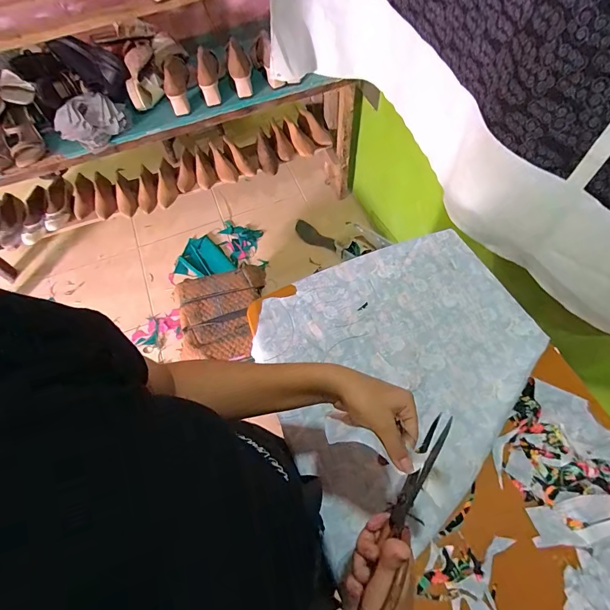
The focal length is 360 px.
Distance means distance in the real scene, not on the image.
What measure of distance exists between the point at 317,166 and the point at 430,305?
4.246 ft

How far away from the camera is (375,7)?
1.108 m

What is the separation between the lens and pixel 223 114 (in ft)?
3.772

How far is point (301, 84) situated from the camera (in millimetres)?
1159

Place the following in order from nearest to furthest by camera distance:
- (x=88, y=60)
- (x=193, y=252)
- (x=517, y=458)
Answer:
(x=517, y=458) → (x=88, y=60) → (x=193, y=252)

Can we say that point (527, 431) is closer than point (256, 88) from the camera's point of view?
Yes

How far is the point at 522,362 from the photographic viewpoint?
62.3cm

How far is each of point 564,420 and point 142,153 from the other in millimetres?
1705

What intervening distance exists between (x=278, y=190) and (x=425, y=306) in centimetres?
131.6

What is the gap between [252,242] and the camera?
168.5cm

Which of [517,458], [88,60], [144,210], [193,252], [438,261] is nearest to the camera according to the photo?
[517,458]

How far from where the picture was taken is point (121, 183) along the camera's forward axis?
5.226ft

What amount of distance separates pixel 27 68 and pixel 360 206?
1312 millimetres

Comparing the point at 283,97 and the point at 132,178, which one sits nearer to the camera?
the point at 283,97

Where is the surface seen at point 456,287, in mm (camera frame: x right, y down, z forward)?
(295, -34, 708)

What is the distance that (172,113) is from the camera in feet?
3.806

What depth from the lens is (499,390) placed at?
23.62 inches

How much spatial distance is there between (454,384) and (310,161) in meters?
1.419

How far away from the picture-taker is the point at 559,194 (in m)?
0.660

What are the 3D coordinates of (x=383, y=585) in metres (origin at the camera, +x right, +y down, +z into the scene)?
(0.064, 0.228, 0.296)

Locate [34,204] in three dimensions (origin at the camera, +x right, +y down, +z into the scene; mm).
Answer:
(-1143, -423, 1541)

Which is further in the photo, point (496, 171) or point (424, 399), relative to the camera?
point (496, 171)

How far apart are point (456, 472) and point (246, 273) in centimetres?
91.3
